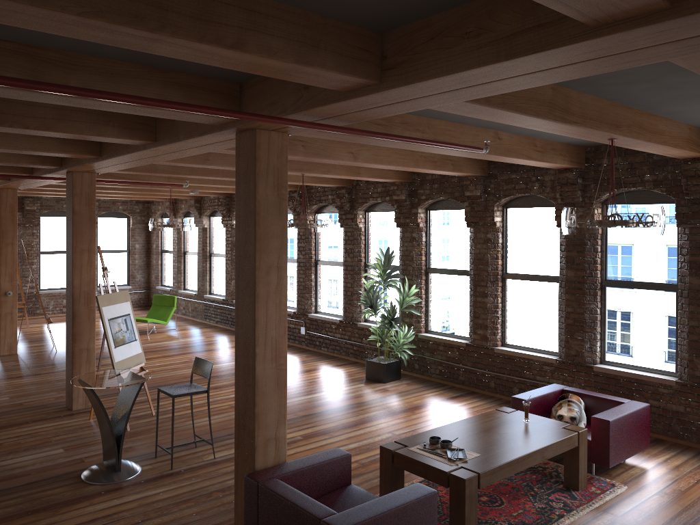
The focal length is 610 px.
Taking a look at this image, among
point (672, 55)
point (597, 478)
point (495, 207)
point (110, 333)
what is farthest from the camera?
point (495, 207)

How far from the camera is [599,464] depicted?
18.6 ft

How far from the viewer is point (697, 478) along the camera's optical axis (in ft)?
18.9

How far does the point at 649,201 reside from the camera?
711cm

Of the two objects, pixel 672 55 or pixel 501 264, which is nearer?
pixel 672 55

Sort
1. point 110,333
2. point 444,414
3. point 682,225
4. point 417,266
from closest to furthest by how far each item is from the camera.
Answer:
point 682,225 < point 110,333 < point 444,414 < point 417,266

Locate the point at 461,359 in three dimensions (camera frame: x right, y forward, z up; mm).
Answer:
(1669, 9042, -1872)

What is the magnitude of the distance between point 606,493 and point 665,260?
115 inches

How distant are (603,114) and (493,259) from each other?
4.06 meters

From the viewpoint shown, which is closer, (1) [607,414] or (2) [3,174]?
(1) [607,414]

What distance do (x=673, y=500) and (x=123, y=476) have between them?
4.94 meters

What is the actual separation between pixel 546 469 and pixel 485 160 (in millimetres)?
4277

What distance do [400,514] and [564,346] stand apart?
15.2ft

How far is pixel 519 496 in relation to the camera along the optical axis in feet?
17.4

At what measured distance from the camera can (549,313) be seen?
8106mm

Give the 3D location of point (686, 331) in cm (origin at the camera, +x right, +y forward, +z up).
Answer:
(371, 667, -107)

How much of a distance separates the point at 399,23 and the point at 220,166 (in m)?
4.81

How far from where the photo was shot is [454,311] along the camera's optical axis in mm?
9342

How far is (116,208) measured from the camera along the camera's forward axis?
1723cm

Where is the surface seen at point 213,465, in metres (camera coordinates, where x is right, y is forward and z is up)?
(-1.36, 6.02, -2.29)

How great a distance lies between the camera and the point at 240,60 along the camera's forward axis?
280 cm

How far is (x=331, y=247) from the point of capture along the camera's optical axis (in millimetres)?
11672

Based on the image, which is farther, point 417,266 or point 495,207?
point 417,266
